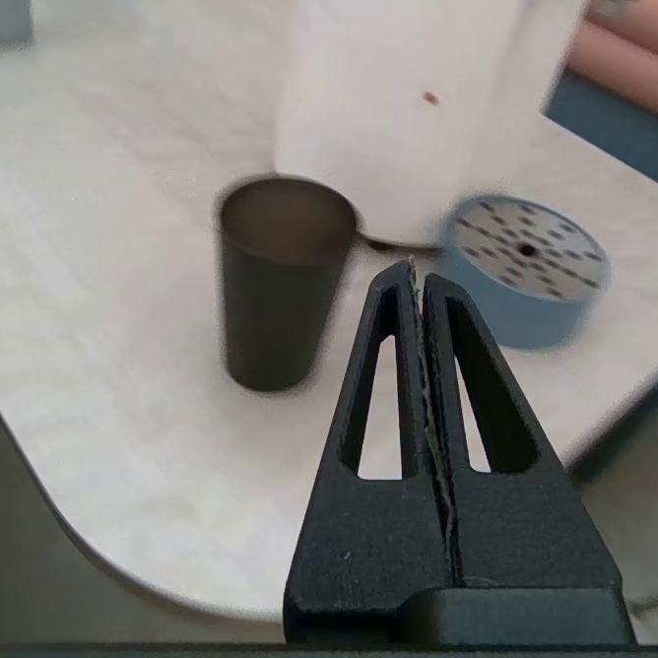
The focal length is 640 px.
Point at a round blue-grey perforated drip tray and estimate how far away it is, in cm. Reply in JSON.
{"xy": [522, 257], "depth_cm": 46.6}
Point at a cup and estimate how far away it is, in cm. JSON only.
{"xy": [286, 218], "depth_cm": 36.7}
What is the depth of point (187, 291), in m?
0.45
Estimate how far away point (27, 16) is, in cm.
65.8
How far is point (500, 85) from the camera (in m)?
0.43
